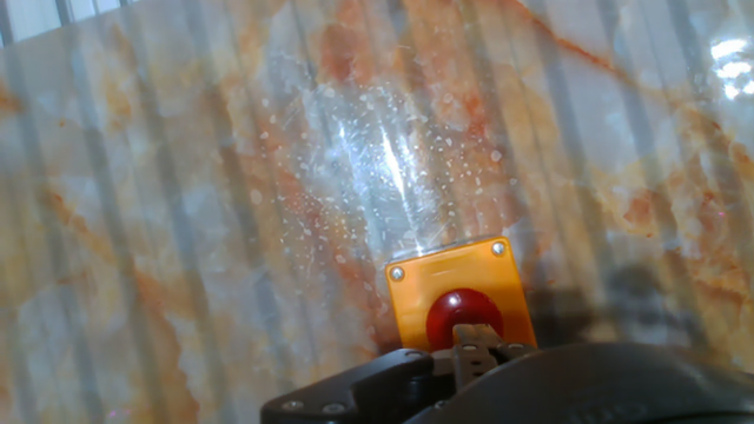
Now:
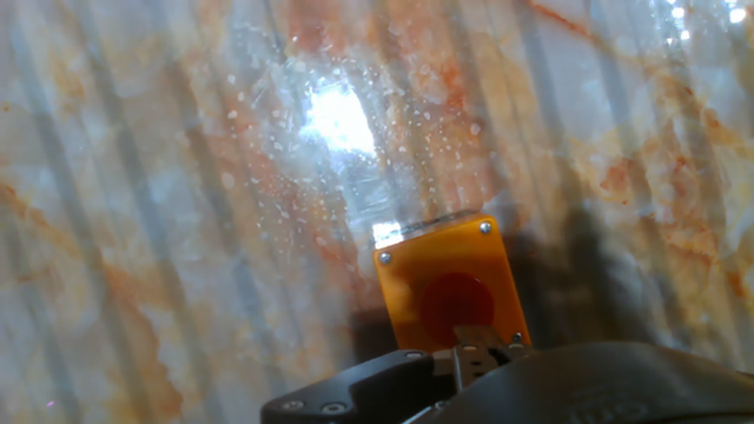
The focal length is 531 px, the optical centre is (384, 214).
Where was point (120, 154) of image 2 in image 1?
[159, 169]
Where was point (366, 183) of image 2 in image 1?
[387, 204]
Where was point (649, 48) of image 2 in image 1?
[674, 83]
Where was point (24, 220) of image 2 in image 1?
[67, 226]
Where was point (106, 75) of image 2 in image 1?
[152, 96]
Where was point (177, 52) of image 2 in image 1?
[217, 77]
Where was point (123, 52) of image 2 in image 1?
[169, 75]
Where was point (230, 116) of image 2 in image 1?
[261, 136]
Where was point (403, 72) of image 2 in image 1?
[427, 100]
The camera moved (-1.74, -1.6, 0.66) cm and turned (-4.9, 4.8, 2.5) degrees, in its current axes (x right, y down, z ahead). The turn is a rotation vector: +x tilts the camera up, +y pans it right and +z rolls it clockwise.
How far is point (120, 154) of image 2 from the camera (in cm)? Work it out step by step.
Match in image 1: (159, 169)
Lens distortion: small
With the camera's turn undone = (159, 169) rotated by (4.9, -4.8, -2.5) degrees = (99, 131)
Parallax in y = 131 - 154 = -23 px
Pixels from centre = 131 - 214 = -83 px
Depth = (focal length * move down - pixels from centre * move ahead) / parallax = (531 * (-1.6) - (-83) * 0.66) / (-23) = (-849.6 - (-54.78)) / (-23) = -794.82 / (-23) = 34.6 cm
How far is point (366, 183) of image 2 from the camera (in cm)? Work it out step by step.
Match in image 1: (387, 204)
Lens distortion: small
With the camera's turn undone = (387, 204) rotated by (4.9, -4.8, -2.5) degrees = (341, 159)
Parallax in x = 341 - 366 = -25 px
Pixels from centre = 341 - 384 = -43 px
Depth = (focal length * move right - pixels from centre * move ahead) / parallax = (531 * (-1.74) - (-43) * 0.66) / (-25) = (-923.94 - (-28.38)) / (-25) = -895.56 / (-25) = 35.8 cm
